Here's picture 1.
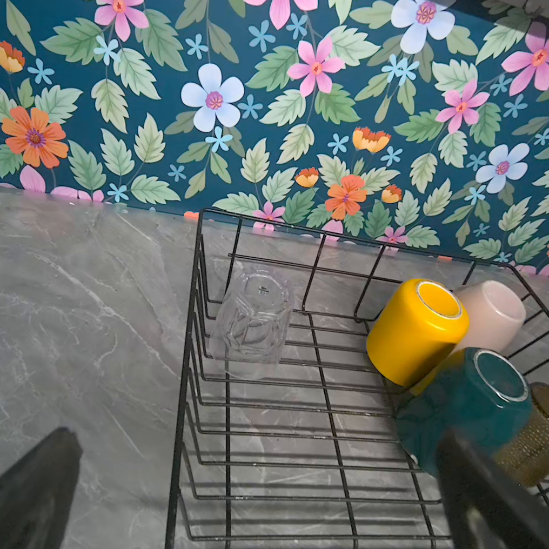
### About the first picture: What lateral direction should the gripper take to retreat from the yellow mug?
left

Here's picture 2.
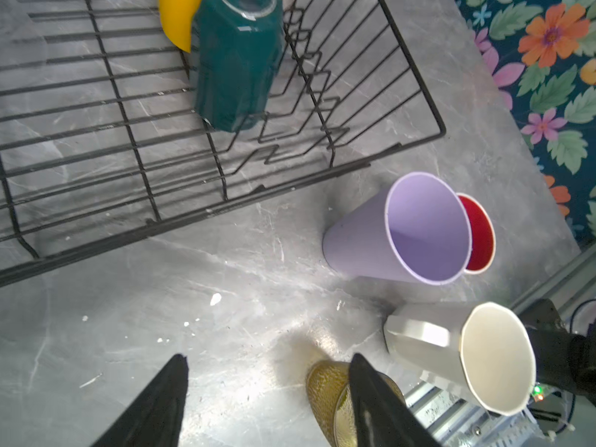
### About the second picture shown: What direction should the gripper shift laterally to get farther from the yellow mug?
right

